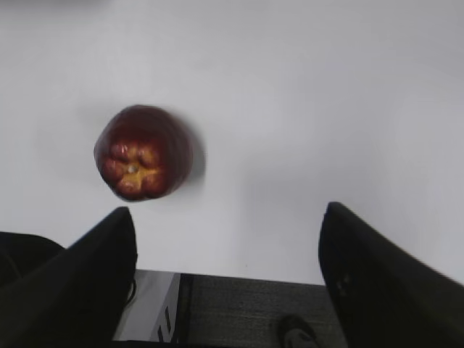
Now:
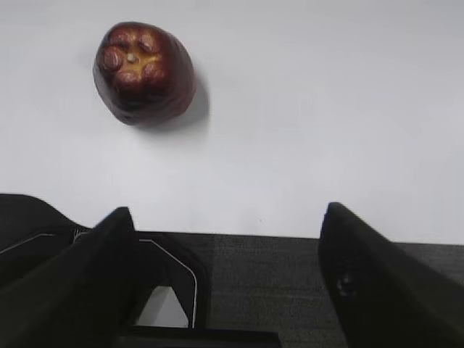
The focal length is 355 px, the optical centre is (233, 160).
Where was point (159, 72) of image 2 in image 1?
[157, 183]
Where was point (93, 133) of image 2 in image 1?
[97, 186]
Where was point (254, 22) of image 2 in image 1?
[252, 81]
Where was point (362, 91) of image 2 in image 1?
[351, 157]
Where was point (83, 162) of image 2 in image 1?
[90, 211]
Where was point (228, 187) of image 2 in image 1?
[221, 238]
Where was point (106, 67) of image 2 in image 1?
[108, 176]
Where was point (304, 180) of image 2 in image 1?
[289, 235]
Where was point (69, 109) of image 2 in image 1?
[72, 162]
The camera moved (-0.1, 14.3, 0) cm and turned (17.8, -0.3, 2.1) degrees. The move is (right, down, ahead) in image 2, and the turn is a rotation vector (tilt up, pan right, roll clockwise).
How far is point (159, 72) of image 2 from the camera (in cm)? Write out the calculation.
Match in image 1: (157, 183)
Lens distortion: small
With the camera's turn undone = (157, 183) rotated by (-17.8, 0.3, -2.1) degrees = (157, 303)
Shift in y = 303 - 72 = 231 px
Pixels from centre = 303 - 160 = 143 px
Depth = (focal length * move down - pixels from centre * move ahead) / shift = (355 * 14.3 - 143 * 0) / 231 = (5076.5 - 0) / 231 = 5076.5 / 231 = 22.0 cm
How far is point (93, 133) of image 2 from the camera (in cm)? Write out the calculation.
Match in image 1: (97, 186)
Lens distortion: small
With the camera's turn undone = (97, 186) rotated by (-17.8, 0.3, -2.1) degrees = (92, 309)
Shift in y = 309 - 133 = 176 px
Pixels from centre = 309 - 160 = 149 px
Depth = (focal length * move down - pixels from centre * move ahead) / shift = (355 * 14.3 - 149 * 0) / 176 = (5076.5 - 0) / 176 = 5076.5 / 176 = 28.8 cm
